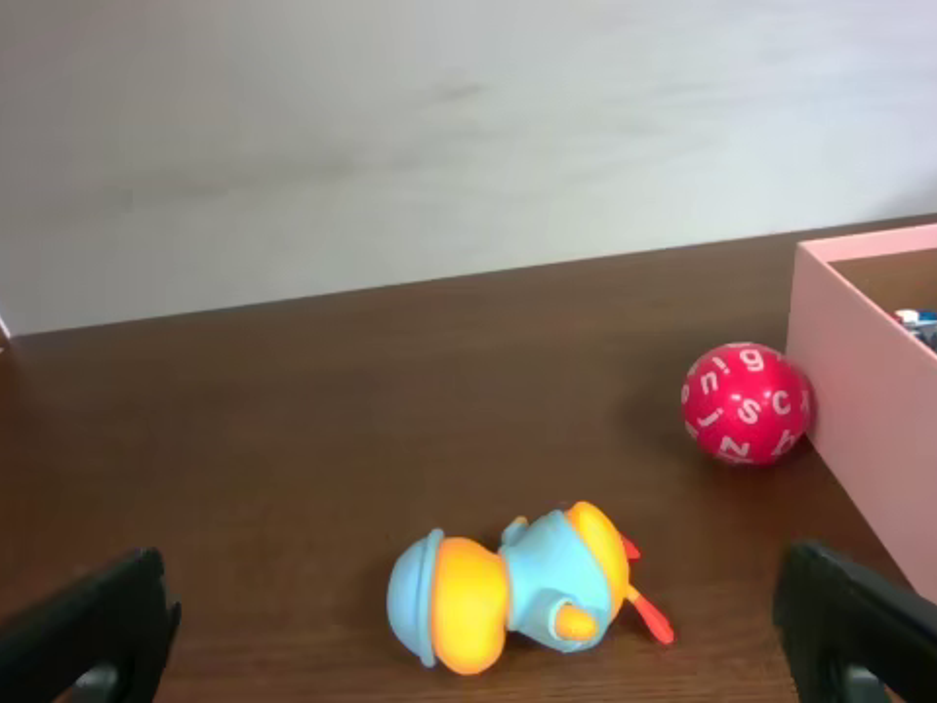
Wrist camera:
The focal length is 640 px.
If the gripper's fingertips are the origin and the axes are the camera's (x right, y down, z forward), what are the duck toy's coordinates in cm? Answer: [2.6, 5.9, 15.3]
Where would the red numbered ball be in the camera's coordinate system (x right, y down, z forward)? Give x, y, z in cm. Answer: [13.2, 1.7, 31.9]
